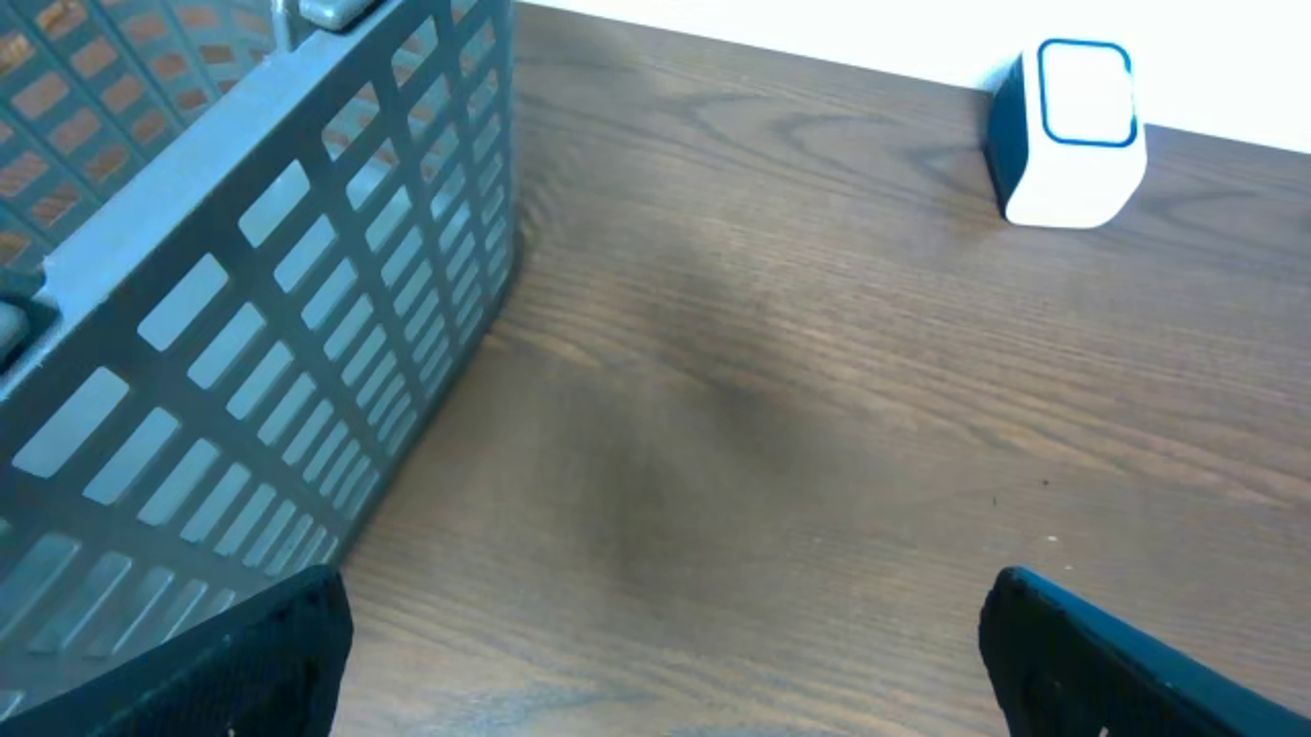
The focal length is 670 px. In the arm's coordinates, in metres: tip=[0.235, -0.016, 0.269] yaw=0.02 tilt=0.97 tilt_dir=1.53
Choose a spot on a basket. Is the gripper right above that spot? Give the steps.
Basket: pixel (257, 224)
Going straight down, the gripper lands at: (607, 700)
Error right in the picture ≈ -0.104 m
Error up in the picture ≈ 0.102 m
Picture right, in the arm's axes = (cos(yaw), sin(yaw)) = (cos(0.02), sin(0.02)) = (1.000, 0.020)
Picture up, in the arm's axes = (-sin(yaw), cos(yaw)) = (-0.020, 1.000)
Move = error right * picture right + error up * picture up = -0.104 * (1.000, 0.020) + 0.102 * (-0.020, 1.000) = (-0.106, 0.100) m
New position = tip + move = (0.235, -0.016) + (-0.106, 0.100) = (0.129, 0.084) m
Length of the move = sqrt((-0.106)^2 + 0.100^2) = 0.146 m
Lined up (within 0.02 m)? 0.146 >= 0.02, so no
